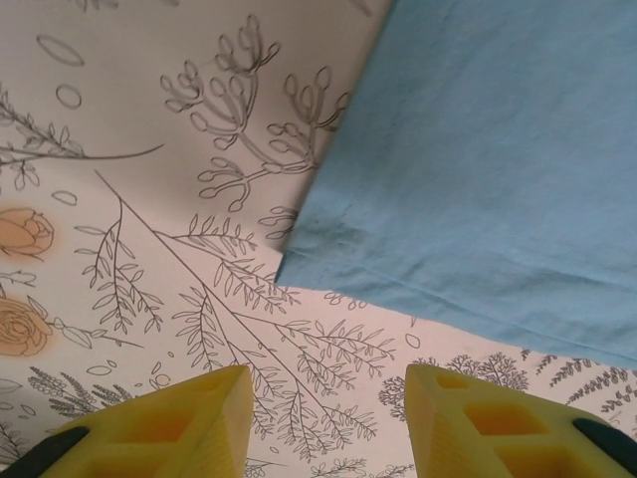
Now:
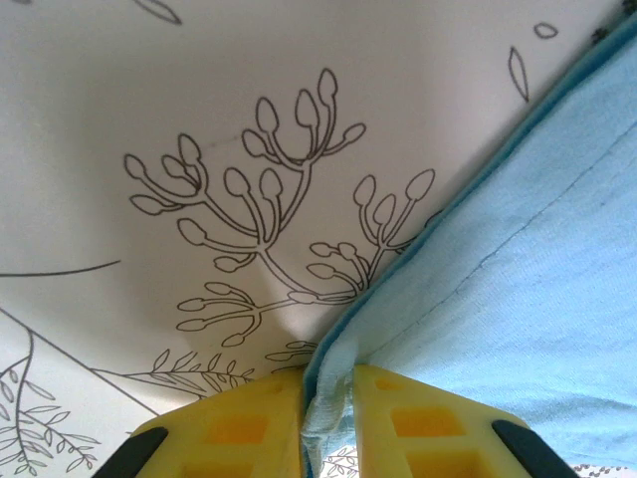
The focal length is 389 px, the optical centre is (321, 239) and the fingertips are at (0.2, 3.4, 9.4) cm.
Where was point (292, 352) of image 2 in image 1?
[275, 217]
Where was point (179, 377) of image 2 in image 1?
[206, 240]
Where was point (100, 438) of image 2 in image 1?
[162, 299]
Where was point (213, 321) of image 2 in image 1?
[220, 189]
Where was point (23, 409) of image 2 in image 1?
[117, 266]
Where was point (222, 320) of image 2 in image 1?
[225, 188]
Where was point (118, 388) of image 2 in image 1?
[171, 250]
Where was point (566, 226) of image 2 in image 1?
[444, 87]
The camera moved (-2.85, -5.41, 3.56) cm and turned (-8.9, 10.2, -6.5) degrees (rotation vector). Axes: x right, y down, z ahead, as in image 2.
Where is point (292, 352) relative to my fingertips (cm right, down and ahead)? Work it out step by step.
Match in image 1: (275, 217)
Lens distortion: small
Corrected for the turn = (275, 217) rotated by (8.9, -10.2, 6.5) degrees = (207, 144)
Disparity in y = 144 - 352 = -208 px
Pixels from centre = 144 - 239 = -95 px
Depth = (focal length * move down - pixels from centre * move ahead) / disparity = (389 * (-5.41) - (-95) * 3.56) / (-208) = (-2104.49 - (-338.2)) / (-208) = -1766.29 / (-208) = 8.5 cm
Right of the camera = (x - centre x) * depth / focal length = (292 - 321) * 8.5 / 389 = -0.6 cm
Down from the camera = (y - centre y) * depth / focal length = (352 - 239) * 8.5 / 389 = 2.5 cm
From the fingertips = (right, down, depth) - fingertips = (-0.6, 2.5, 8.5) - (0.2, 3.4, 9.4) = (-0.8, -0.9, -0.9) cm
Would the fingertips close on that exact spot? maybe
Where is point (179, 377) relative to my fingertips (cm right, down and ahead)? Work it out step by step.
Match in image 1: (206, 240)
Lens distortion: small
Corrected for the turn = (206, 240) rotated by (8.9, -10.2, 6.5) degrees = (128, 158)
Disparity in y = 158 - 377 = -219 px
Pixels from centre = 158 - 239 = -81 px
Depth = (focal length * move down - pixels from centre * move ahead) / disparity = (389 * (-5.41) - (-81) * 3.56) / (-219) = (-2104.49 - (-288.36)) / (-219) = -1816.13 / (-219) = 8.3 cm
Right of the camera = (x - centre x) * depth / focal length = (179 - 321) * 8.3 / 389 = -3.0 cm
Down from the camera = (y - centre y) * depth / focal length = (377 - 239) * 8.3 / 389 = 2.9 cm
From the fingertips = (right, down, depth) - fingertips = (-3.0, 2.9, 8.3) - (0.2, 3.4, 9.4) = (-3.2, -0.5, -1.1) cm
Would the fingertips close on that exact spot? maybe
